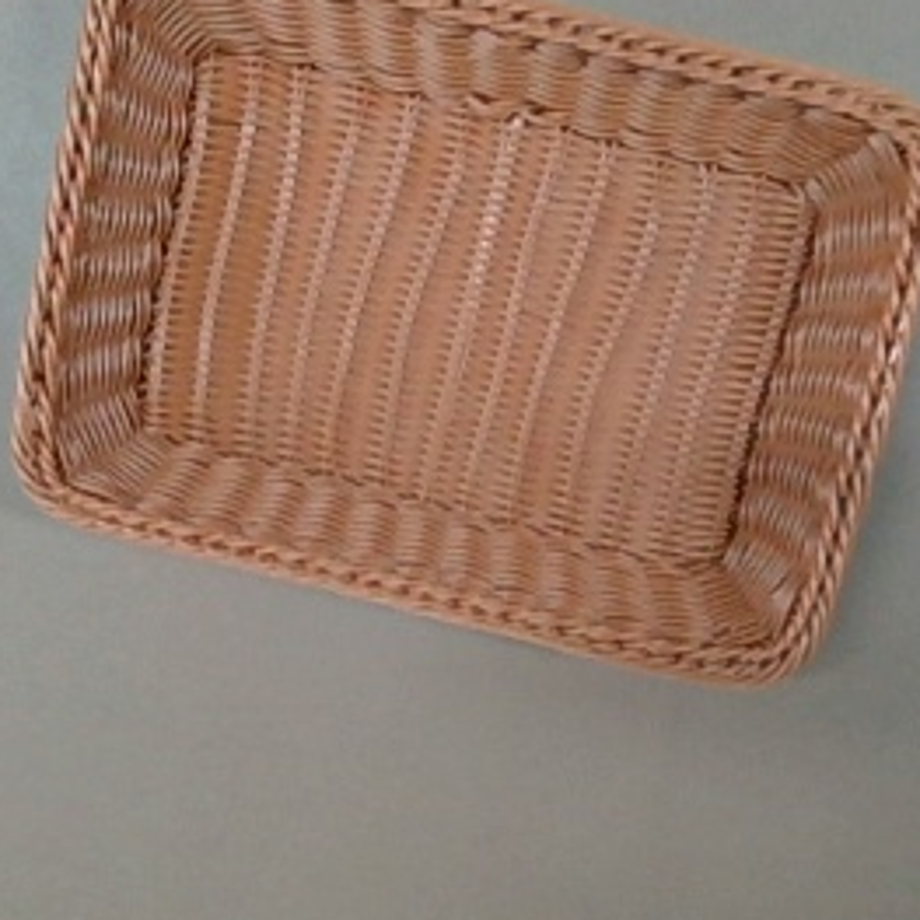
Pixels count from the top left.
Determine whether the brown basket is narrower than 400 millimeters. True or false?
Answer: True
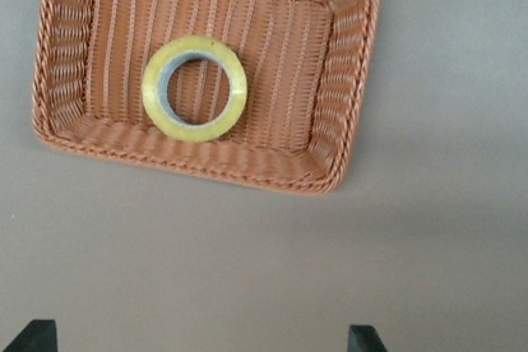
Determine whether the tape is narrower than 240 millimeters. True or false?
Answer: True
